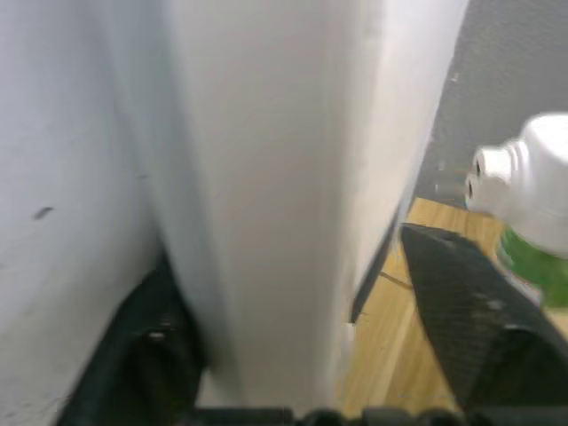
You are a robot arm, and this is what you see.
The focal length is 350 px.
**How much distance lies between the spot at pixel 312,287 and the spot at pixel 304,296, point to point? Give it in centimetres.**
roughly 0.3 cm

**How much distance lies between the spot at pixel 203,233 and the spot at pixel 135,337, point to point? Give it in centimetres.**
roughly 2.1 cm

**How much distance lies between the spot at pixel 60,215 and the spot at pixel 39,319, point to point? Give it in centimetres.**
roughly 2.2 cm

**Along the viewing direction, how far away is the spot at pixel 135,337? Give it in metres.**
That's 0.058 m.

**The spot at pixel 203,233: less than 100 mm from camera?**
Yes

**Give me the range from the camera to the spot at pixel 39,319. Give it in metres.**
About 0.067 m.

